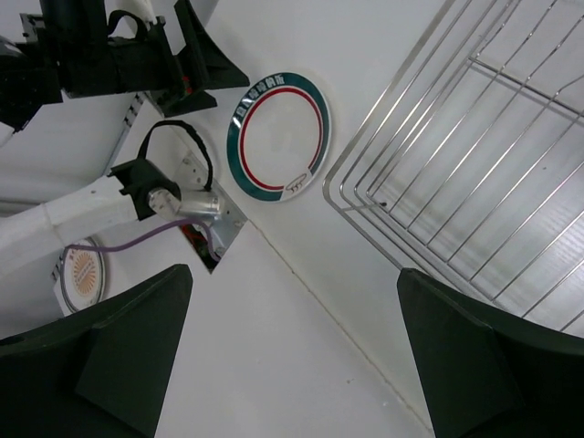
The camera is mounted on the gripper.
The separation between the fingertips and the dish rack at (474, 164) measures 34.4 centimetres.
